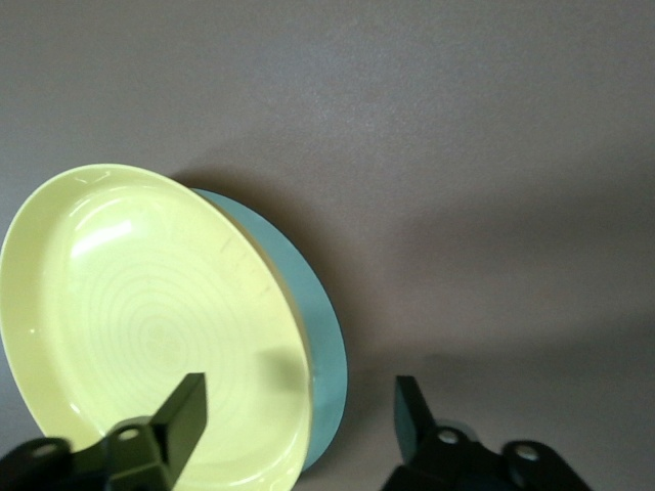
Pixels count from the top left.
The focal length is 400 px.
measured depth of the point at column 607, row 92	13.5 centimetres
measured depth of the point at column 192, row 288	19.4 centimetres
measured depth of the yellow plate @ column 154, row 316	20.7 centimetres
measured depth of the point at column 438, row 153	15.9 centimetres
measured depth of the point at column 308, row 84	17.2 centimetres
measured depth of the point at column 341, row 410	19.2 centimetres
